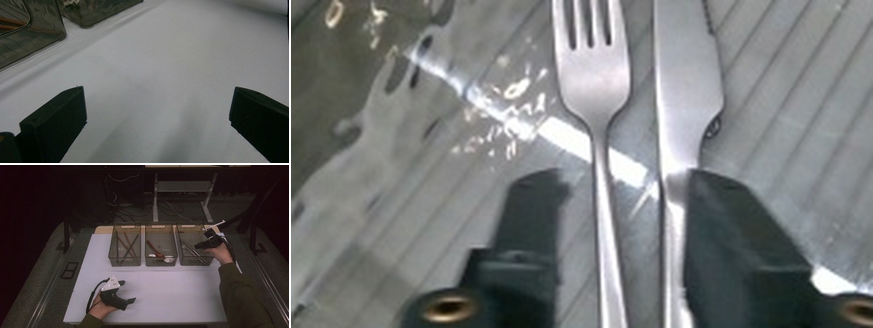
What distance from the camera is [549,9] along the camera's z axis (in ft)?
0.66

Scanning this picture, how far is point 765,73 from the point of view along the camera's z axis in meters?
0.19

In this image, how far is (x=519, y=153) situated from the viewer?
0.601 ft

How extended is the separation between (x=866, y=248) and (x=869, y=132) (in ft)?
0.12

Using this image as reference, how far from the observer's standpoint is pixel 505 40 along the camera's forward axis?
0.646ft

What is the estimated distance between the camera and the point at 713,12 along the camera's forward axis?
0.20 meters

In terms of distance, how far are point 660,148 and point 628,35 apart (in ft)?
0.14

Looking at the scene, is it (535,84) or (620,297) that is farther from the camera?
(535,84)

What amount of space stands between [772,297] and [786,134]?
0.12 metres

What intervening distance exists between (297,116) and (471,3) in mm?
62

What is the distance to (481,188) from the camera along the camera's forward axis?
7.10 inches

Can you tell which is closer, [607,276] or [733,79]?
[607,276]

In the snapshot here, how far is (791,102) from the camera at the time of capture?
18.3 centimetres

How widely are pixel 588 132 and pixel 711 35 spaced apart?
0.169 ft

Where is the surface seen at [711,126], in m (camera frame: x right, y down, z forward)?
(0.040, -0.011, 0.180)

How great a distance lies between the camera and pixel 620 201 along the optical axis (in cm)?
17.6

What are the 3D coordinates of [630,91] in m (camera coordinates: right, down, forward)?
(0.016, -0.023, 0.188)

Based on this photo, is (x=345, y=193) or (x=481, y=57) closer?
(x=345, y=193)

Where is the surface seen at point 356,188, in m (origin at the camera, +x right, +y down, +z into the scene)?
(-0.067, 0.007, 0.171)

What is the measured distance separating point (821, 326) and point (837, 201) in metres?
0.11

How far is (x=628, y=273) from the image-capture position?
0.17 m
